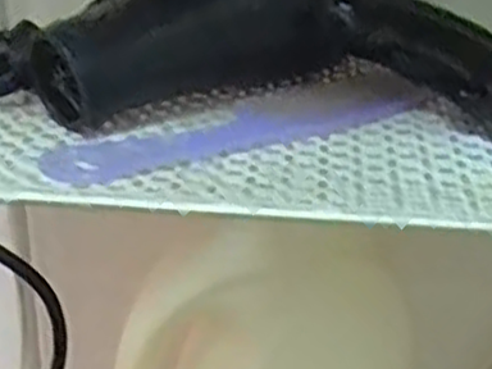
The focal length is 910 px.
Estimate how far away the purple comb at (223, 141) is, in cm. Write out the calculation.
Edge pixels: (42, 174), (413, 102)
Physical size ≈ 17.5 cm
Apparent size = √((413 - 42)² + (174 - 102)²) = 378 px
Distance from the camera = focal length · physical size / apparent size = 910 · 17.5 / 378 = 42.1 cm
